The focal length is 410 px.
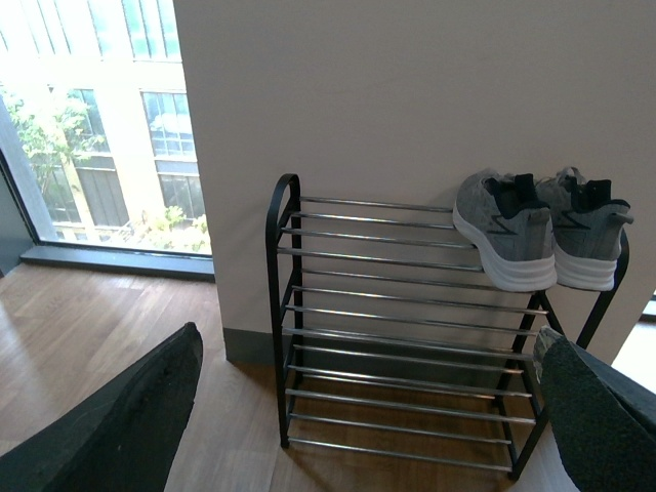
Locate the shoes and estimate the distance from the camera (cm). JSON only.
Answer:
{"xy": [507, 231], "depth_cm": 48.7}

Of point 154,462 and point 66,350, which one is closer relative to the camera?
point 154,462

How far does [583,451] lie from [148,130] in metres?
1.29

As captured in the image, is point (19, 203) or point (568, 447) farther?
point (19, 203)

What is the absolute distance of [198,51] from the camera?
615mm

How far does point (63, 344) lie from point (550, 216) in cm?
113.7

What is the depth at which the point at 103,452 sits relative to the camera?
6.4cm

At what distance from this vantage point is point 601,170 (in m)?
0.63

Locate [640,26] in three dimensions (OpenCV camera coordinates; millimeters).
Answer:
(403, -291, 525)

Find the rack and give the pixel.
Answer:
(400, 339)

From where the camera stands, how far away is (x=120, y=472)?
0.07 m

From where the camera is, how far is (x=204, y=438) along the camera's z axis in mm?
836

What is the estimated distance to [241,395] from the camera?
91.0 centimetres

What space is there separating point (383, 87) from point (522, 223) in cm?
28.9

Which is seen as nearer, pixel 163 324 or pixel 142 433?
pixel 142 433

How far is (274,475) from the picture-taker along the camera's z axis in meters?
0.78

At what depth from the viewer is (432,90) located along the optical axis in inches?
23.62

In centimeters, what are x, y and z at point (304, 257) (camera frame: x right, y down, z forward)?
(-4.4, 1.2, 79.7)

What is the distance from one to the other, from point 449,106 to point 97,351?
98.7 cm
